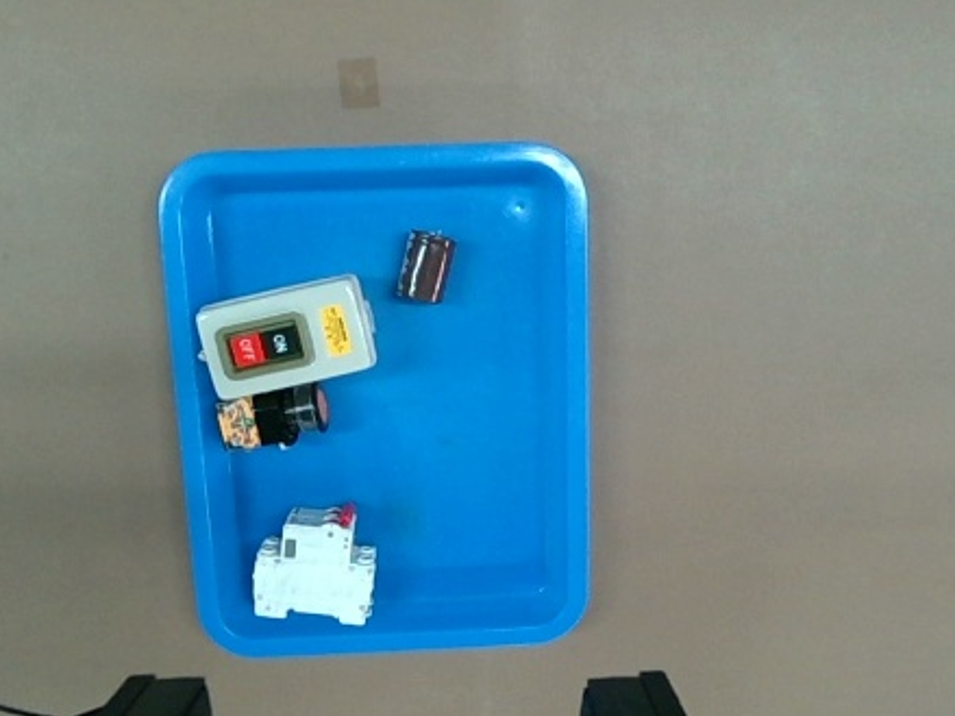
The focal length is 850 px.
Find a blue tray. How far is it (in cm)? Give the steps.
Position in the image: (455, 445)
Endpoints: (371, 149), (390, 649)
Size in pixels = sqrt((390 - 371)**2 + (649 - 149)**2) = 500 px
Physical size ~ 32.9 cm
Depth = focal length * physical size / size in pixels = 850 * 32.9 / 500 = 55.9 cm
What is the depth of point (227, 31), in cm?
51.6
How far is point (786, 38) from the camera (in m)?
0.529
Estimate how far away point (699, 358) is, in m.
0.570
